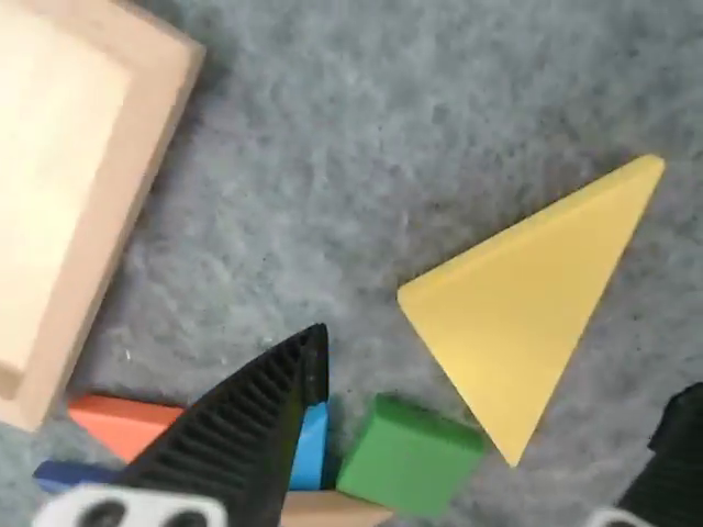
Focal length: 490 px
does the surface at [275, 394] exceed 2.9in in distance from the camera
Write 1 for yes and 0 for no.
1

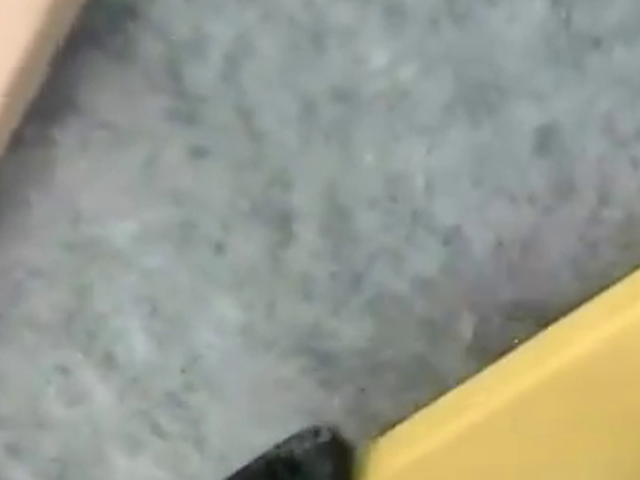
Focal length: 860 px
does the yellow triangle at [616, 406] exceed 10in in distance from the camera
Write 1 for yes and 0 for no.
0

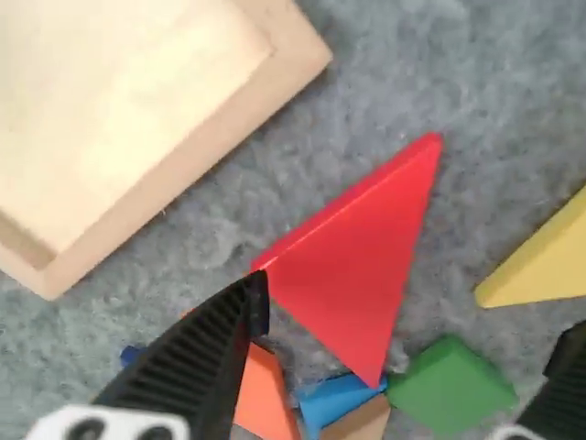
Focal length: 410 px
does the surface at [385, 250] exceed 2in in distance from the camera
Write 1 for yes and 0 for no.
1

